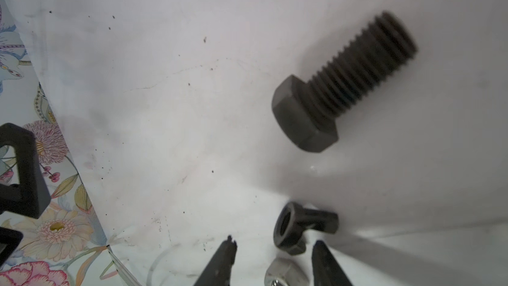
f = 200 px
> If the image is split into two equal columns numbered 0 and 1 from the right, which holds the black hex-head bolt located at column 339, row 90, column 0 or column 1?
column 0
> If the robot turned its wrist camera as little as possible so that the black hex-head bolt located at column 339, row 90 ended up dead centre, would it turn right or left?
right
> A rangefinder aimed at the black winged nut located at column 315, row 225 accidentally measured the black hex-head bolt located at column 339, row 90 instead. Is the resulting reading for the black winged nut located at column 315, row 225 too low or too high?
too low
> If you slide a card upward over the picture from the bottom, which of the black winged nut located at column 315, row 225 or the black hex-head bolt located at column 339, row 90 disappears sooner?
the black winged nut
